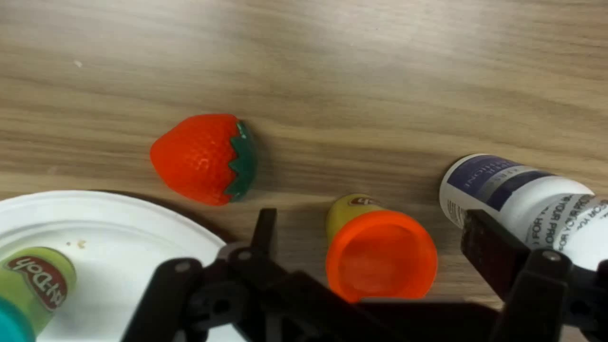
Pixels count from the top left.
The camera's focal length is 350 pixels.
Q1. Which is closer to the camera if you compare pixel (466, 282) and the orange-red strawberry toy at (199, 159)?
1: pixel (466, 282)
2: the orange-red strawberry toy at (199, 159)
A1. 2

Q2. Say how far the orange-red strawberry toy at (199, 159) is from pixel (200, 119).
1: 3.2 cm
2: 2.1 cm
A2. 2

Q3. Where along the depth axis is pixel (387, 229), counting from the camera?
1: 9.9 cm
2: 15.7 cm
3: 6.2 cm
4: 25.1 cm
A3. 2

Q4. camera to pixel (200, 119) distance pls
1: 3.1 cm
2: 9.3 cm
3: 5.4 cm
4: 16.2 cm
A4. 4

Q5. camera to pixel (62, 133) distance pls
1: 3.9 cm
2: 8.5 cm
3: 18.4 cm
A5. 3

